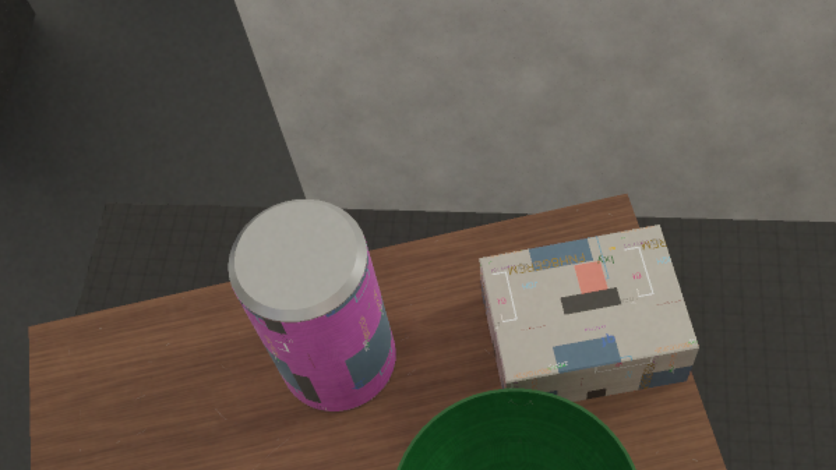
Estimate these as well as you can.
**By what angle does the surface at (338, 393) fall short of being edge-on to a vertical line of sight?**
around 0 deg

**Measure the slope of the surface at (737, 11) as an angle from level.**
around 90 deg

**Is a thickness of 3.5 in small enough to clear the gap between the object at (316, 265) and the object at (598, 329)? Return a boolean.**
false

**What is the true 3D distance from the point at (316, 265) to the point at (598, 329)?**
around 6.0 in

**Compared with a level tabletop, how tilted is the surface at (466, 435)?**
around 64 deg

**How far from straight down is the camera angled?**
around 32 deg

